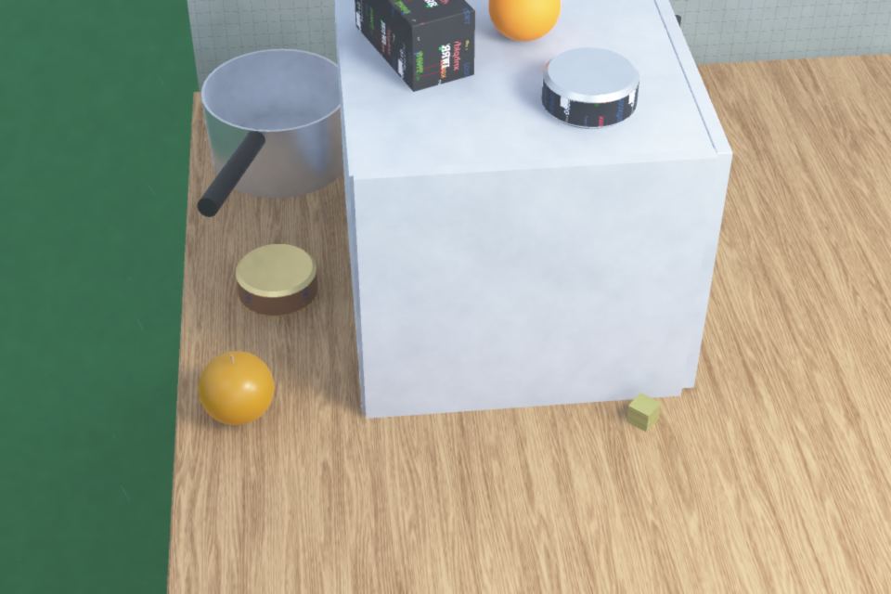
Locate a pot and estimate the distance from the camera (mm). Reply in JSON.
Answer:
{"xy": [272, 105], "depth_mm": 1761}

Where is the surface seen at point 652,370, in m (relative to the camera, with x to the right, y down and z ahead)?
(0.200, 0.071, 1.391)

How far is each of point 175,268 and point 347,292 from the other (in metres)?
1.06

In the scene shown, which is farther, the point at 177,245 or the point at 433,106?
the point at 177,245

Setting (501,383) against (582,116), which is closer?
(582,116)

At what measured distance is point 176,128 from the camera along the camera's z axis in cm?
284.6

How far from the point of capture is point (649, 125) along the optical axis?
4.136ft

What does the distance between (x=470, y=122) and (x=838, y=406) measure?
0.47 metres

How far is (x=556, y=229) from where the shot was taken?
4.134ft

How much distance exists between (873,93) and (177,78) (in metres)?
1.61

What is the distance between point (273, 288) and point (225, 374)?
0.16 meters

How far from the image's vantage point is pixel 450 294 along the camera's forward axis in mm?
1299

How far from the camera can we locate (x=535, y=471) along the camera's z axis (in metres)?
1.34

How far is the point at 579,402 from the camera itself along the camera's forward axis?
1.41 meters

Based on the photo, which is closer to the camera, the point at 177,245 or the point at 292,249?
the point at 292,249

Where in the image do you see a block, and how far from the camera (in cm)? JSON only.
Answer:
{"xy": [643, 412], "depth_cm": 137.1}

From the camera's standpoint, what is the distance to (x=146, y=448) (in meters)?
2.21

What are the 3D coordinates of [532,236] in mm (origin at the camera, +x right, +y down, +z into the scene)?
(76, -53, 1262)

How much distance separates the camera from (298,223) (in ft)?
5.32
